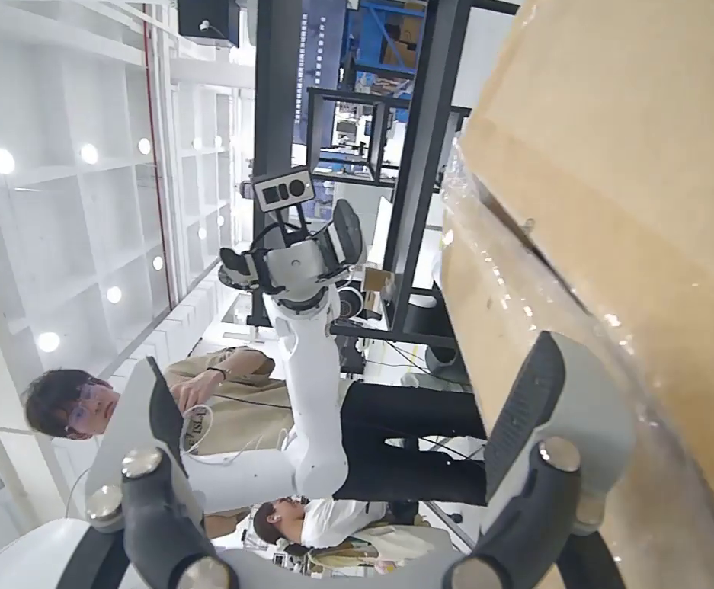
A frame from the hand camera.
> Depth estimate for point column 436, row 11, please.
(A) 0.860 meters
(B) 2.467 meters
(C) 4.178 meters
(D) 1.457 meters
(A) 0.860 meters
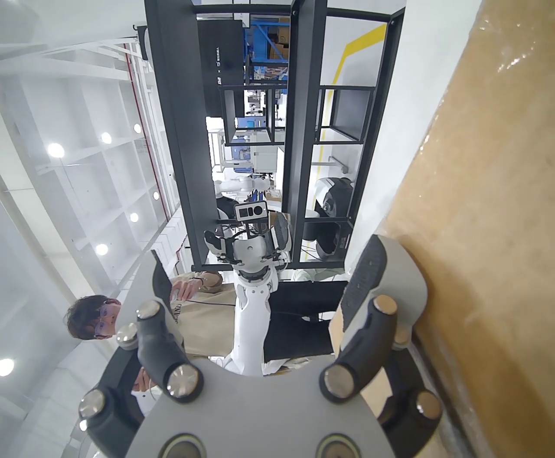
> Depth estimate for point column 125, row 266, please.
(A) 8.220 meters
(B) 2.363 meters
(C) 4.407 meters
(C) 4.407 meters
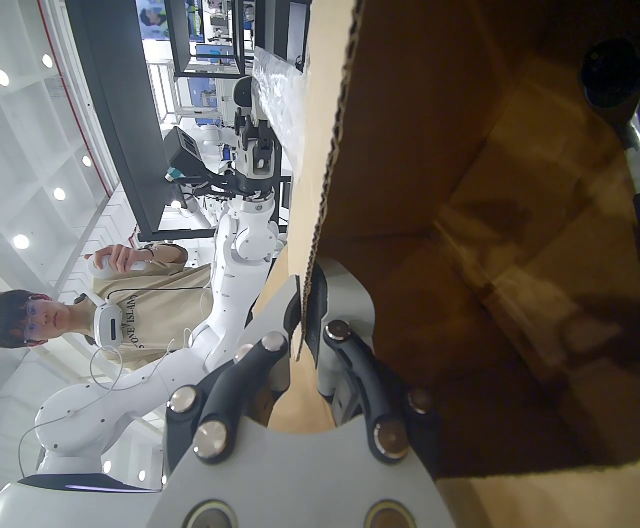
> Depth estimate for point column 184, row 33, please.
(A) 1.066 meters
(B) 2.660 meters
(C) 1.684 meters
(A) 1.066 meters
